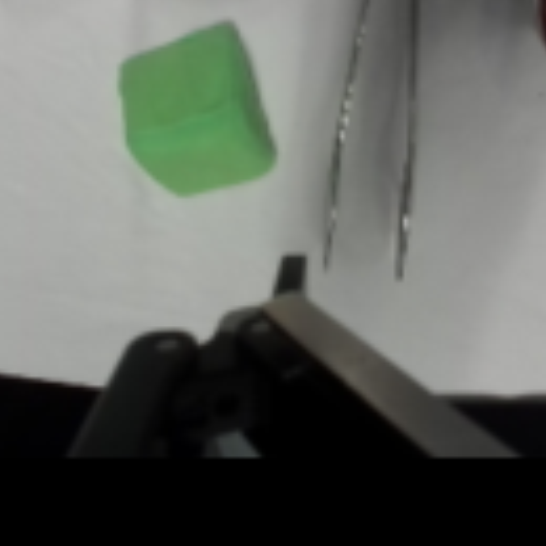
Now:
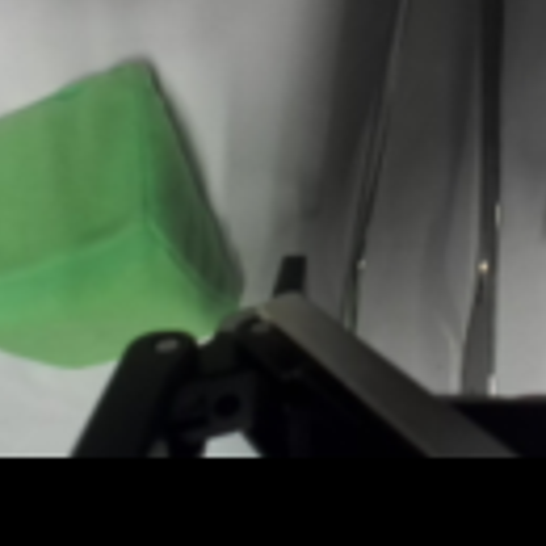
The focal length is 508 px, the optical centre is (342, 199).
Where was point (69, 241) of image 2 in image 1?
[194, 112]
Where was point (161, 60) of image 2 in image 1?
[239, 23]
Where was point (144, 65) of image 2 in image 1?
[230, 24]
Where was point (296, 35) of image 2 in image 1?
[311, 11]
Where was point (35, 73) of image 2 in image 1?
[171, 26]
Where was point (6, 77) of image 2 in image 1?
[155, 28]
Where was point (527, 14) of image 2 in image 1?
[435, 4]
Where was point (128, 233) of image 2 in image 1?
[224, 108]
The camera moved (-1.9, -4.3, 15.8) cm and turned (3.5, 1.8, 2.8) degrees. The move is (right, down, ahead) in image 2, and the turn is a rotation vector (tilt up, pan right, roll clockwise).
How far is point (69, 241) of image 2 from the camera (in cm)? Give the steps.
Same point in image 1: (194, 112)
Lens distortion: small
Corrected for the turn = (194, 112) rotated by (-3.5, -1.8, -2.8) degrees = (174, 151)
Shift in x = 174 - 69 = 105 px
Pixels from centre = 174 - 342 = -168 px
Depth = (focal length × move right - pixels from centre × move ahead) / shift = (508 × (-1.9) - (-168) × 15.8) / 105 = (-965.2 - (-2654.4)) / 105 = 1689.2 / 105 = 16.1 cm
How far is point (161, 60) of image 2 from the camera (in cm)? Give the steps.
Same point in image 1: (239, 23)
Lens distortion: small
Corrected for the turn = (239, 23) rotated by (-3.5, -1.8, -2.8) degrees = (217, 61)
Shift in x = 217 - 161 = 56 px
Pixels from centre = 217 - 342 = -125 px
Depth = (focal length × move right - pixels from centre × move ahead) / shift = (508 × (-1.9) - (-125) × 15.8) / 56 = (-965.2 - (-1975)) / 56 = 1009.8 / 56 = 18.0 cm
